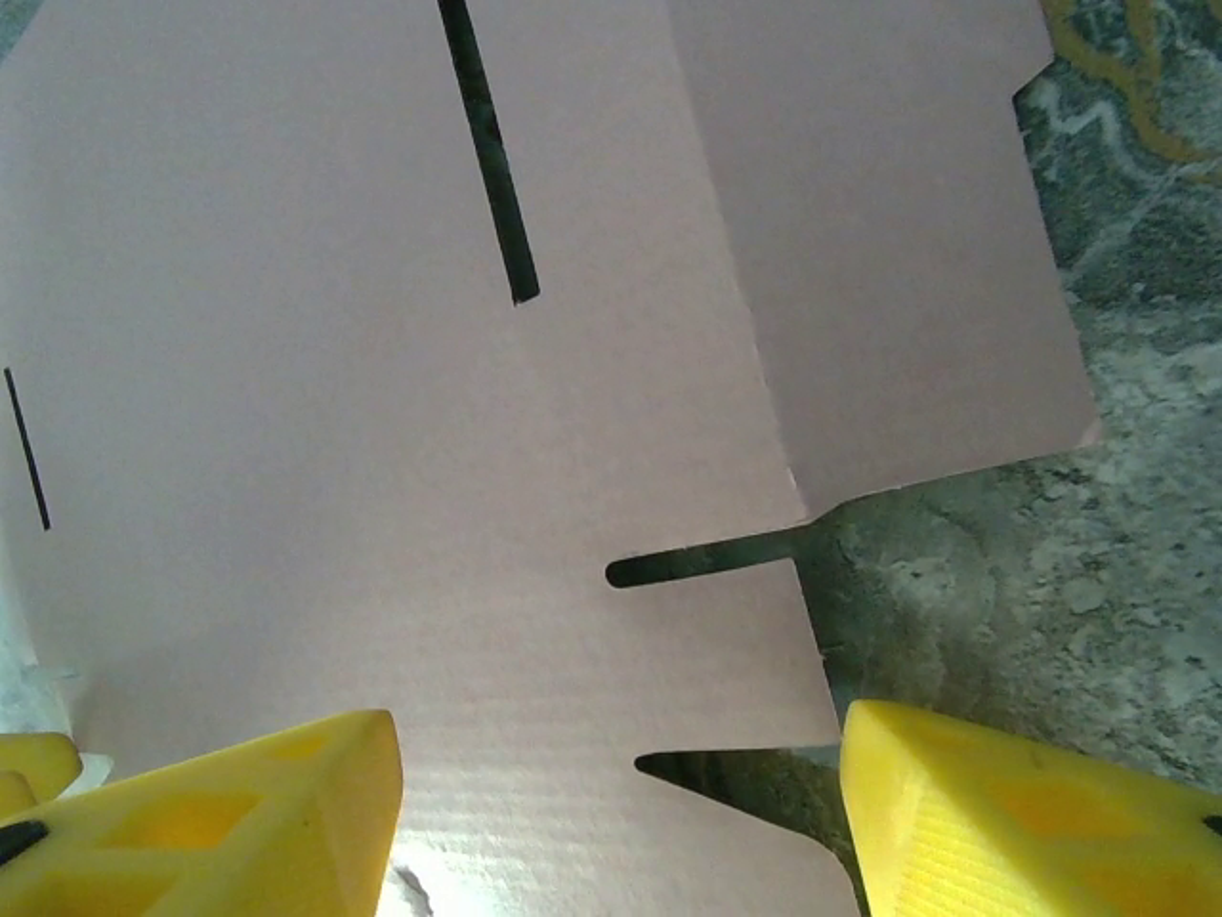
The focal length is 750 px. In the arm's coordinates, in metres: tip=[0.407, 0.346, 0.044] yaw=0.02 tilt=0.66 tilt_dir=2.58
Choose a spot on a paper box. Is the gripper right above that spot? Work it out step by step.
Paper box: at (346, 478)
Going straight down, the gripper lands at: (705, 679)
Error right in the image ~ -0.078 m
Error up in the image ~ 0.027 m
Image right, in the arm's axes = (cos(yaw), sin(yaw)) = (cos(0.02), sin(0.02)) = (1.000, 0.020)
Image up, in the arm's axes = (-sin(yaw), cos(yaw)) = (-0.020, 1.000)
Move = error right * image right + error up * image up = -0.078 * (1.000, 0.020) + 0.027 * (-0.020, 1.000) = (-0.079, 0.025) m
New position = tip + move = (0.407, 0.346) + (-0.079, 0.025) = (0.328, 0.371) m
Length of the move = sqrt((-0.079)**2 + 0.025**2) = 0.083 m
Lined up (within 0.02 m)? 0.083 >= 0.02, so no
